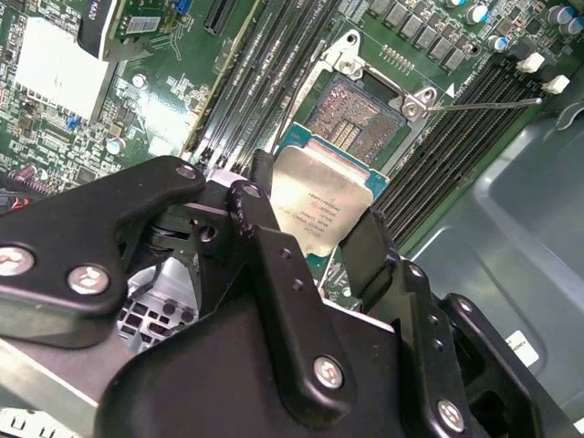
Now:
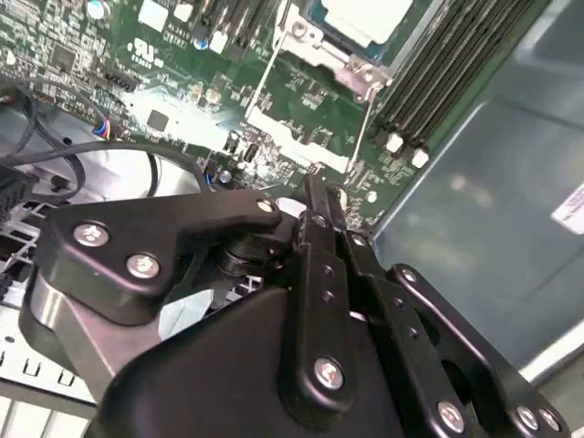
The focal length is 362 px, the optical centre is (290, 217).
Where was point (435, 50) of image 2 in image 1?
[402, 183]
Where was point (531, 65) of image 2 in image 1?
[481, 205]
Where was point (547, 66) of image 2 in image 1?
[493, 213]
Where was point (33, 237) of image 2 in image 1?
hidden
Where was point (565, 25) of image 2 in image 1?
[512, 176]
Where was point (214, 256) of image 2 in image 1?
on the gripper
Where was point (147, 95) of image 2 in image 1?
hidden
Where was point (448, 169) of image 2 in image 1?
hidden
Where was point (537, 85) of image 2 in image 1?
[484, 230]
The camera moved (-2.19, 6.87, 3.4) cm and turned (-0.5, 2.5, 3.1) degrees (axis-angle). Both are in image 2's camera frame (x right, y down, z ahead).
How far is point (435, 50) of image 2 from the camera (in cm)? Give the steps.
Same point in image 1: (402, 183)
Lens distortion: small
With the camera's turn undone = (402, 183) rotated by (0.5, -2.5, -3.1) degrees = (383, 175)
Disparity in y = 175 - 50 = 125 px
Pixels from centre = 175 - 217 = -42 px
Depth = (focal length * move down - pixels from centre * move ahead) / disparity = (362 * 6.87 - (-42) * 3.4) / 125 = (2486.94 - (-142.8)) / 125 = 2629.74 / 125 = 21.0 cm
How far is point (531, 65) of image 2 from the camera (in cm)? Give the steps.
Same point in image 1: (481, 205)
Lens distortion: small
With the camera's turn undone = (481, 205) rotated by (0.5, -2.5, -3.1) degrees = (460, 192)
Disparity in y = 192 - 65 = 127 px
Pixels from centre = 192 - 217 = -25 px
Depth = (focal length * move down - pixels from centre * move ahead) / disparity = (362 * 6.87 - (-25) * 3.4) / 127 = (2486.94 - (-85)) / 127 = 2571.94 / 127 = 20.3 cm
